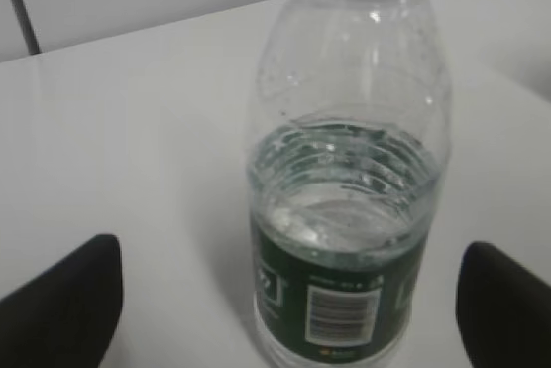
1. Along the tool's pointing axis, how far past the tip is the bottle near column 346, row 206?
~2.0 centimeters
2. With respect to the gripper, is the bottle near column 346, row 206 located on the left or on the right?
Right
